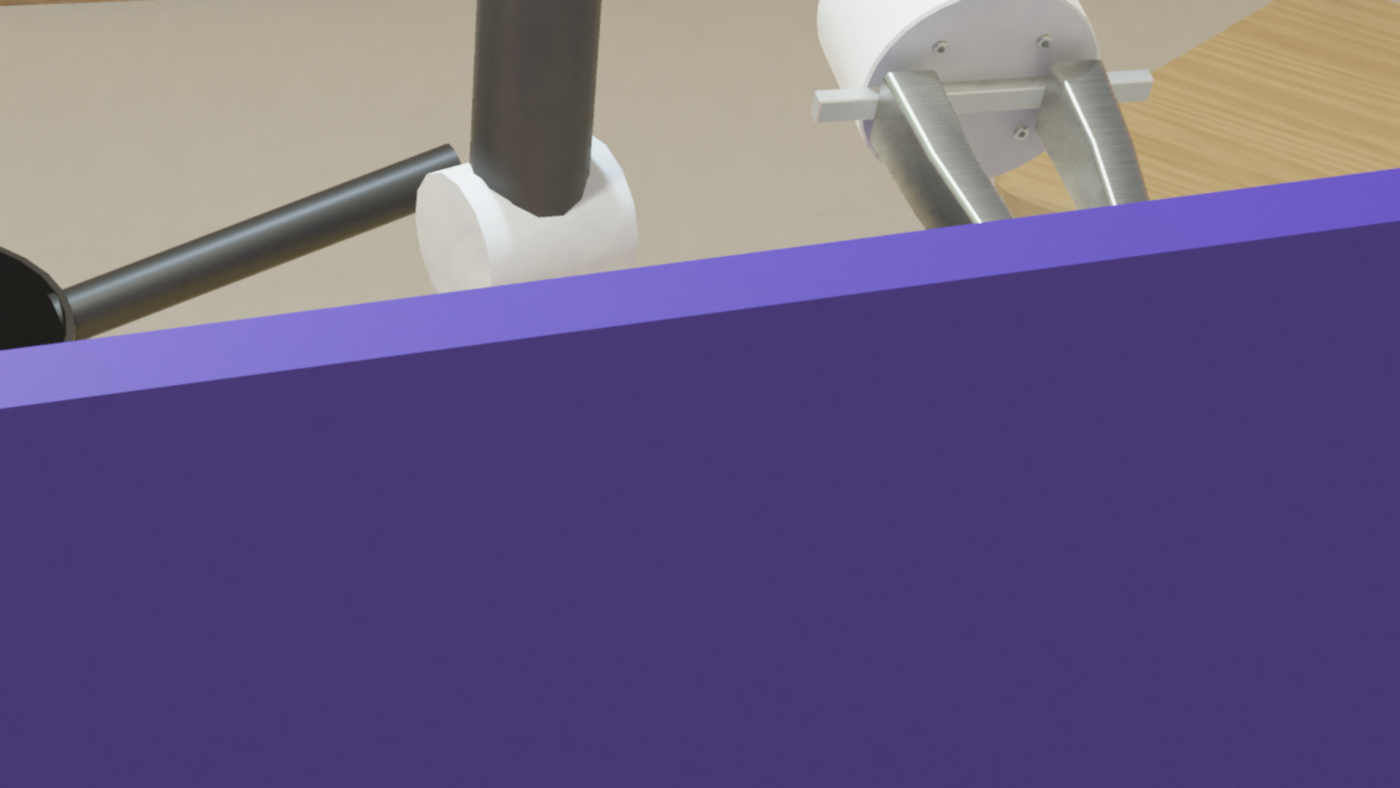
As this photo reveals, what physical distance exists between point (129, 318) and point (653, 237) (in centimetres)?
188.5

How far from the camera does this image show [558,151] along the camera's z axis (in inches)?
52.19

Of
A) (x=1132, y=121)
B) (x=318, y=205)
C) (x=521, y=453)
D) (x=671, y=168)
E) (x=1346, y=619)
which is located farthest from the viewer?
(x=671, y=168)

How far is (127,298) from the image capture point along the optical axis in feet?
4.775

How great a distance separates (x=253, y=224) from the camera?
1.473 m

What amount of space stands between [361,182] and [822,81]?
2159 mm

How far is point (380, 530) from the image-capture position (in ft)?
2.156

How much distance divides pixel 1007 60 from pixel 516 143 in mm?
238

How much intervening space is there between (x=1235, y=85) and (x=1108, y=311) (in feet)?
6.195

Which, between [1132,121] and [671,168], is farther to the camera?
[671,168]

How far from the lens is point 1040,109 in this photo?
1154 mm

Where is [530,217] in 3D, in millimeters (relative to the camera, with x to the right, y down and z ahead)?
(-61, -64, 1338)

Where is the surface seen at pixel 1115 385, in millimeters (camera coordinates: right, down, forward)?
(77, -2, 686)

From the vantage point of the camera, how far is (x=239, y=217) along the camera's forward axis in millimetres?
3366

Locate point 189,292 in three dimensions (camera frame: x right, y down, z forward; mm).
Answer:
(-201, -40, 1466)

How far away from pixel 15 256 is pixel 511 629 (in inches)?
33.26

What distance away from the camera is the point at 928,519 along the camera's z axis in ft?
2.260

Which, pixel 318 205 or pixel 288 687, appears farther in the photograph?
pixel 318 205

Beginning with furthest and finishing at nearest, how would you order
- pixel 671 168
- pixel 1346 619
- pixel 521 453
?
pixel 671 168 > pixel 1346 619 > pixel 521 453

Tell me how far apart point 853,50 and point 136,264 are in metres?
0.420

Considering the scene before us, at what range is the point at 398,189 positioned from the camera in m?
1.486

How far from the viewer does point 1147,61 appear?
12.006 ft

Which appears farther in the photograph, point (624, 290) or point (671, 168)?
point (671, 168)
